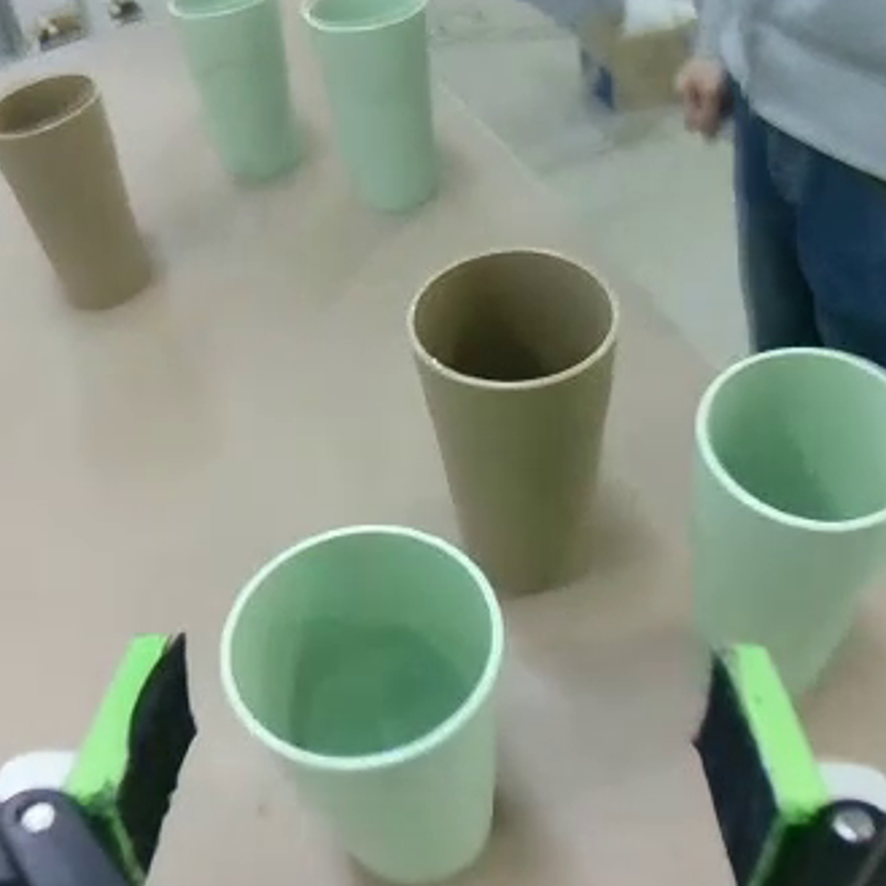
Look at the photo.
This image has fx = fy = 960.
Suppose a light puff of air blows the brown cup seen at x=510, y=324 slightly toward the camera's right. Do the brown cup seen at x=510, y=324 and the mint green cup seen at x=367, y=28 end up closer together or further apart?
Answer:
further apart
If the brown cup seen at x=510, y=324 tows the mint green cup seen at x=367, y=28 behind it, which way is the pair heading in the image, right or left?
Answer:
right
